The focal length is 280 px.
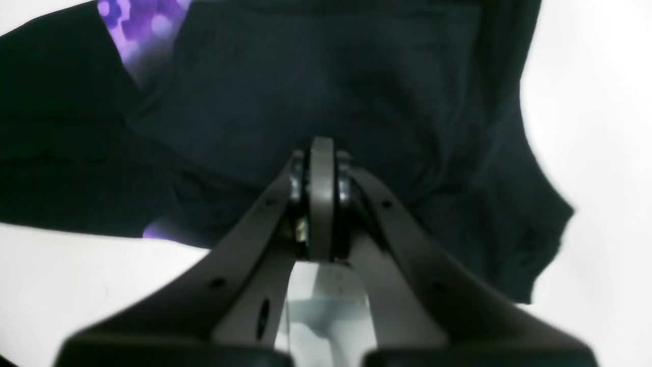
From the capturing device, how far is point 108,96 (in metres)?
0.18

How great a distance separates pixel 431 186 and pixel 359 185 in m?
0.07

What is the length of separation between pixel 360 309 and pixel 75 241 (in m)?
0.21

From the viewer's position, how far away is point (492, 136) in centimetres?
14.3

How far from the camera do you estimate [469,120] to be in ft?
0.47

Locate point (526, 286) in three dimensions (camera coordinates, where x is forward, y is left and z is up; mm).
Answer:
(145, -105, -54)

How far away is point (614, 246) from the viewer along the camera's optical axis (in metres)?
0.14

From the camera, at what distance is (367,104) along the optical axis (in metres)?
0.15

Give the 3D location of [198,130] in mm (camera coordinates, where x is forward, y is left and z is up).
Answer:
(167, 77, 32)

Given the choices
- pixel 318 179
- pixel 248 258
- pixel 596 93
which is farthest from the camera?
pixel 596 93

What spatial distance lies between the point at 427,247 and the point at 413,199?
83mm

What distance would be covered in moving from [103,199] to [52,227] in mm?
58

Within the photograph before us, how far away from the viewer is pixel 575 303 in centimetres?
15.0

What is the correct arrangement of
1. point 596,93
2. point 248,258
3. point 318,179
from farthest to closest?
1. point 596,93
2. point 318,179
3. point 248,258

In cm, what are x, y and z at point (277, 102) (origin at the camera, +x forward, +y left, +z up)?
(16.3, 2.9, 4.7)

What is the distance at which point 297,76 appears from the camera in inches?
6.29

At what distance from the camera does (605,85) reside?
141mm

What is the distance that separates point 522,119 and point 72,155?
0.28m

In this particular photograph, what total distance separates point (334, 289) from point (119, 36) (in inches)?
8.63

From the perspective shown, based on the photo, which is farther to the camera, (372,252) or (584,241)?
(584,241)

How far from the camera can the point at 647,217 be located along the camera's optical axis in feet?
0.46

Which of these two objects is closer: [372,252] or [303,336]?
[372,252]

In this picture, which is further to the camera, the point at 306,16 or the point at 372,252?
the point at 306,16
